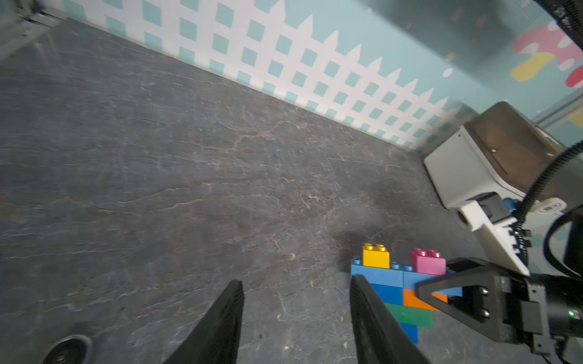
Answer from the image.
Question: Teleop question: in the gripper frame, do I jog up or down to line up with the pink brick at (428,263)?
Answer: Down.

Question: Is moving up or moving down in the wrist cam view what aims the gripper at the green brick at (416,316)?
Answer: Down.

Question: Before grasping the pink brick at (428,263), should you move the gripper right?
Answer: Yes.

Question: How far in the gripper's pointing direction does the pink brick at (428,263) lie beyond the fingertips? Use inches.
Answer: Roughly 4.6 in.

